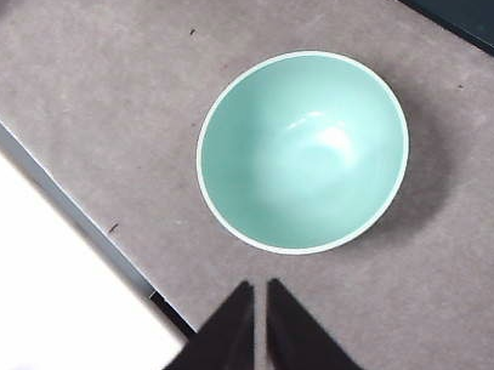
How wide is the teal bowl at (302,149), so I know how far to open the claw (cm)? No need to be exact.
12 centimeters.
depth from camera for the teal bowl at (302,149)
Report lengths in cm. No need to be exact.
36 centimeters.
